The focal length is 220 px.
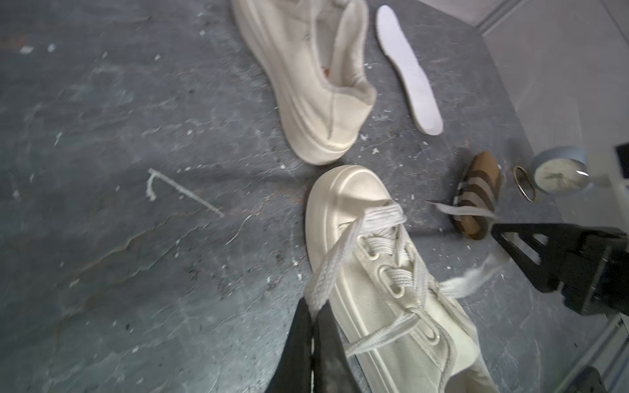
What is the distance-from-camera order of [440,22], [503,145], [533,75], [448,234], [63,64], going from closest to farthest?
[63,64] → [448,234] → [503,145] → [440,22] → [533,75]

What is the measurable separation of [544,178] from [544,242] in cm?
28.4

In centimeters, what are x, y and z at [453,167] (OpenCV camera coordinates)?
(23.8, -3.2, 37.5)

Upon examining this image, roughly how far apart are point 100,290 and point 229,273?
85 millimetres

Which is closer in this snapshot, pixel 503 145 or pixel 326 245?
pixel 326 245

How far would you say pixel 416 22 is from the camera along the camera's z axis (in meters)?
0.475

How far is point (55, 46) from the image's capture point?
0.186m

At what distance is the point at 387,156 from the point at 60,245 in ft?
1.100

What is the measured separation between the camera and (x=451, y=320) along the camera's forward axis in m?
0.196

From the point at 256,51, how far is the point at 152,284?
0.240m

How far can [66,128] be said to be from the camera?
0.173 meters

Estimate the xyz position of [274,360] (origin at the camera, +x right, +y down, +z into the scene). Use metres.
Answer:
(-0.034, 0.136, 0.185)

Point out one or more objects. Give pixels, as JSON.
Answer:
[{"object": "lace", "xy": [340, 258]}]

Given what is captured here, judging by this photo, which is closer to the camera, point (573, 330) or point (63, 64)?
point (63, 64)

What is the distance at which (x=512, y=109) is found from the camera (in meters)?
0.553

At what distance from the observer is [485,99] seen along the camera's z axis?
501 millimetres

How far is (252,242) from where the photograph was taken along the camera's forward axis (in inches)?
8.10

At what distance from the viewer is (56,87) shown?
178 mm
